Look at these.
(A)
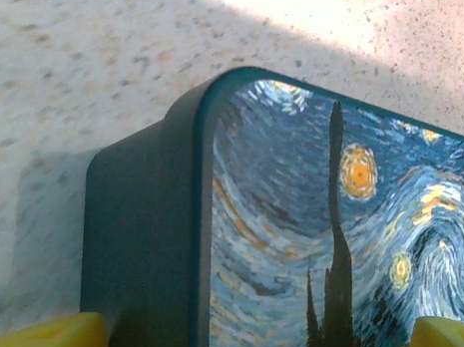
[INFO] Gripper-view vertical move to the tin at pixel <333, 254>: Up.
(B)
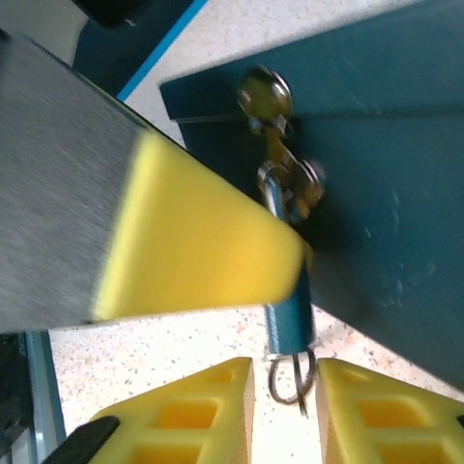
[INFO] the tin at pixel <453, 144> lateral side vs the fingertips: Right.
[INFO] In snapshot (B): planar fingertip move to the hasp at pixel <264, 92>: 1cm to the left, 6cm up.
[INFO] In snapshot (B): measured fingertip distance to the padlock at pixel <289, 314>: 2cm.
